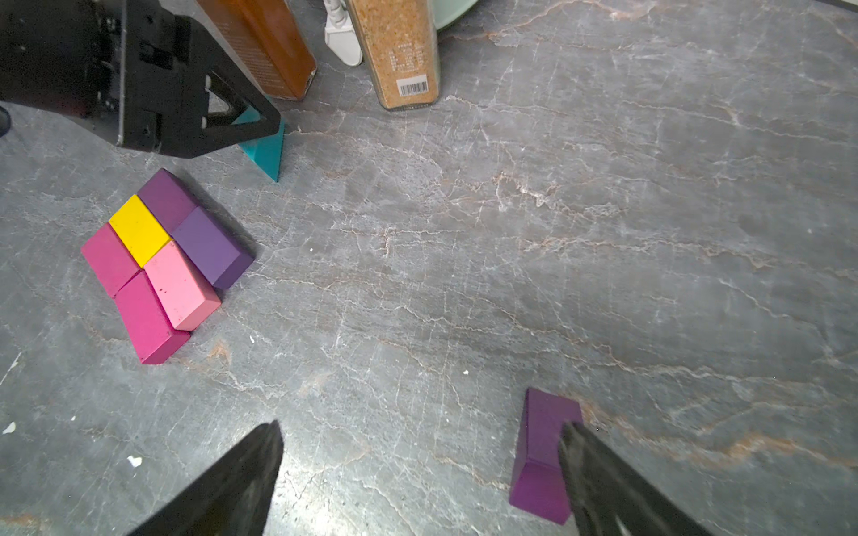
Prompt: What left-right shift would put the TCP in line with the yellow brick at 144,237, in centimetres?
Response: left by 21.9

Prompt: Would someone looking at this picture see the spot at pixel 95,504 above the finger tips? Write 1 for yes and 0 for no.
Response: 0

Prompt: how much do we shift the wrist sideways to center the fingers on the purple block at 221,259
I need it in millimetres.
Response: left by 146

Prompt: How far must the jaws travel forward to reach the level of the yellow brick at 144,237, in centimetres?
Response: 15.7

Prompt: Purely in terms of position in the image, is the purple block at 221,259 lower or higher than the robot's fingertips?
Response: higher

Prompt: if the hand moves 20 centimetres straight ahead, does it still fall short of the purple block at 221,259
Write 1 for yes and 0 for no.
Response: 0

